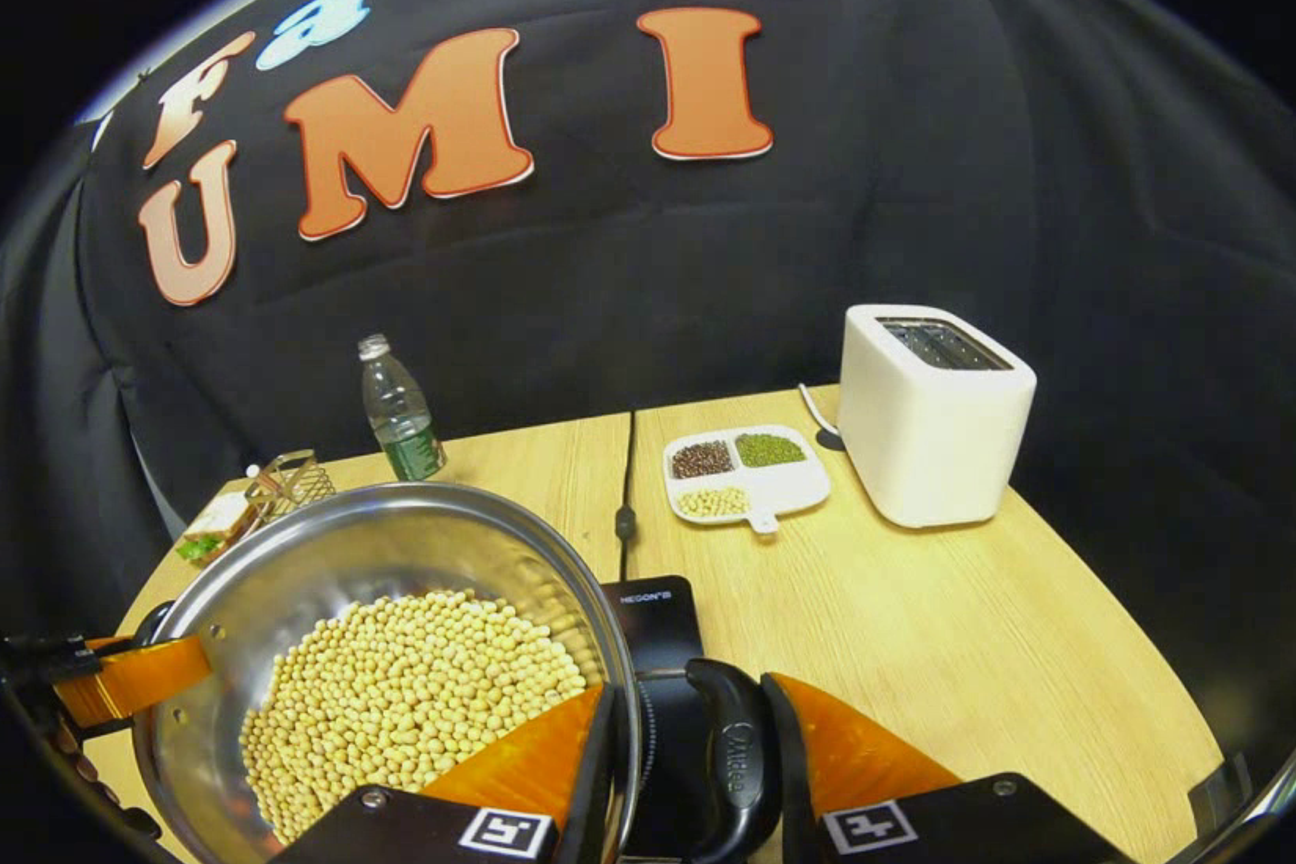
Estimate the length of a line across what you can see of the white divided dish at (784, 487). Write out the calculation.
True size ≈ 16.1 cm
Edges: (666, 491), (825, 471)
Apparent size = √((825 − 666)² + (491 − 471)²) = 160 px
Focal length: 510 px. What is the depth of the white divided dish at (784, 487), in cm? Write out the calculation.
Distance from the camera = focal length × true size ÷ apparent size = 510 × 16.1 ÷ 160 = 51.3 cm
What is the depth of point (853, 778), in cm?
8.4
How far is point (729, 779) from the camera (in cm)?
10.1
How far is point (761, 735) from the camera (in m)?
0.114
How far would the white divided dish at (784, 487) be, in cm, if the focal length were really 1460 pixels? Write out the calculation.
Distance from the camera = focal length × true size ÷ apparent size = 1460 × 16.1 ÷ 160 = 146.9 cm
